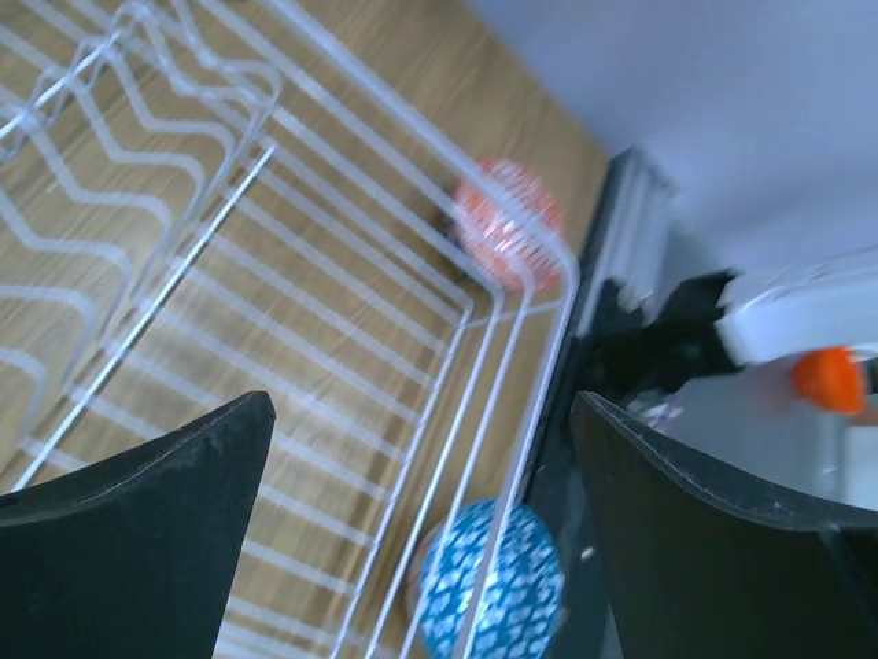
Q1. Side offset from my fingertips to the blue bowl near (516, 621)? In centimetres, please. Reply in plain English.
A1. With respect to the gripper tips, the lateral displacement of the blue bowl near (516, 621) is 5.7 cm to the right.

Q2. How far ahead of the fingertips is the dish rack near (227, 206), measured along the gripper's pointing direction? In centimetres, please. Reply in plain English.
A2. Projected onto the approach axis, the distance from the fingertips to the dish rack near (227, 206) comes to 22.4 cm.

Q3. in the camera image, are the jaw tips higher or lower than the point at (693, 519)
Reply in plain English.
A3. In the camera image, the jaw tips appear higher than the point at (693, 519).

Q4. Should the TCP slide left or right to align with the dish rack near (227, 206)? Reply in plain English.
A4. With respect to the fingers, the dish rack near (227, 206) is located on the left.

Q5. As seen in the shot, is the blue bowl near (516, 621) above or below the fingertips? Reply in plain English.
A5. The blue bowl near (516, 621) appears below the fingertips in the shot.

